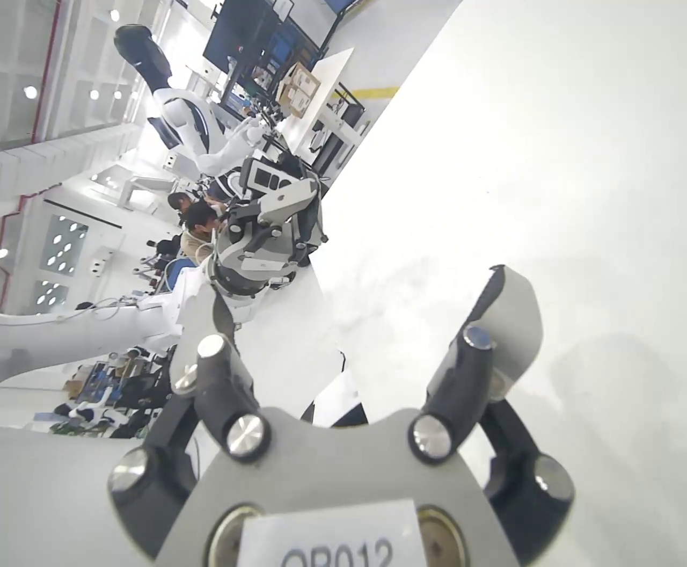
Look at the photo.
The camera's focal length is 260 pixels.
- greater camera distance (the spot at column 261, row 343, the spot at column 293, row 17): spot at column 293, row 17
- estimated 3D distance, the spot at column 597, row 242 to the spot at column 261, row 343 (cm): 254
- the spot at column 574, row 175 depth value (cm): 21
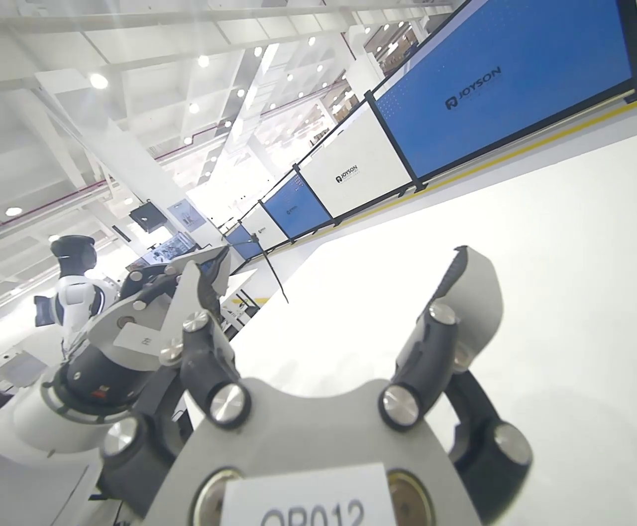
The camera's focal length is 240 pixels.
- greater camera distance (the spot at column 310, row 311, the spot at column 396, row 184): spot at column 396, row 184
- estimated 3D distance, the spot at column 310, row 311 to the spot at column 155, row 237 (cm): 592
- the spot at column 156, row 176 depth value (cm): 468
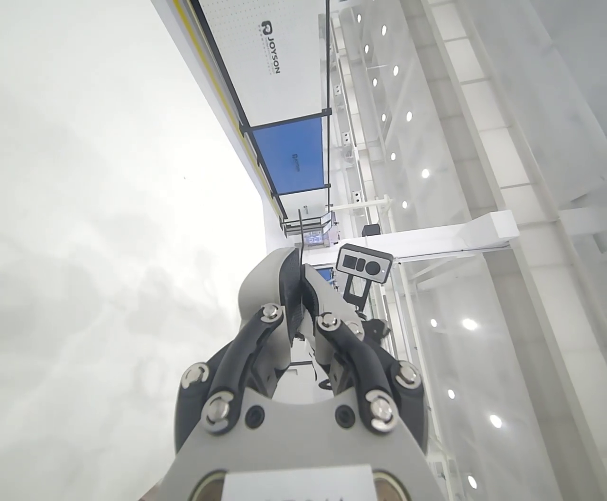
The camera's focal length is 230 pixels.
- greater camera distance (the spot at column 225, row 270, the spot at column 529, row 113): spot at column 529, row 113
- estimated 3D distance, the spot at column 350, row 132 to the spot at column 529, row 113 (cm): 372
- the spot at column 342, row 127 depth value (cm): 583
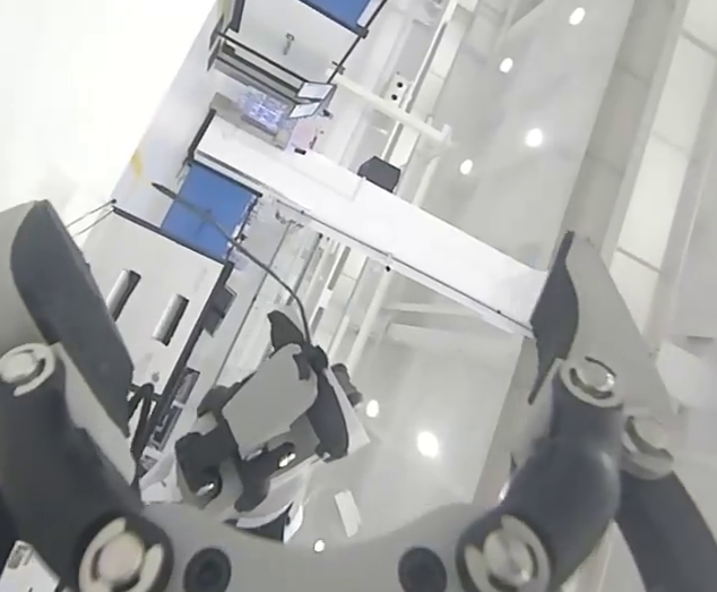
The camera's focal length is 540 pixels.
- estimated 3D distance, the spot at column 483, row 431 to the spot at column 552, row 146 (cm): 302
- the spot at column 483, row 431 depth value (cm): 524
